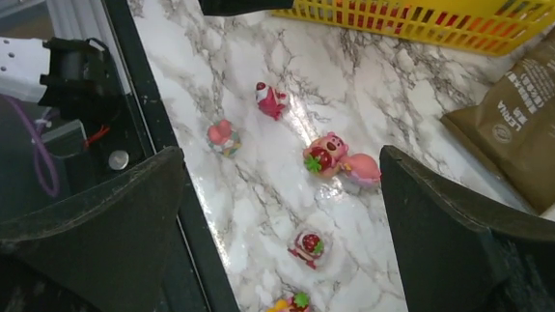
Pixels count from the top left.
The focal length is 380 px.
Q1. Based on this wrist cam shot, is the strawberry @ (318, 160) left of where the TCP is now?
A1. nope

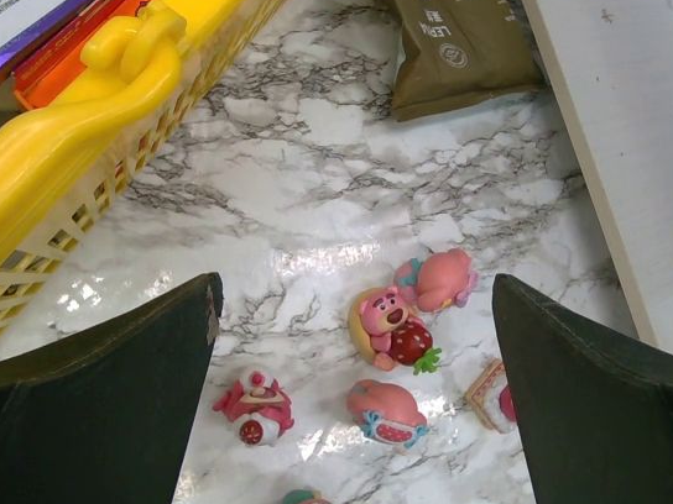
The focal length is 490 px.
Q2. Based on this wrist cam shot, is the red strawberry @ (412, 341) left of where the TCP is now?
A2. nope

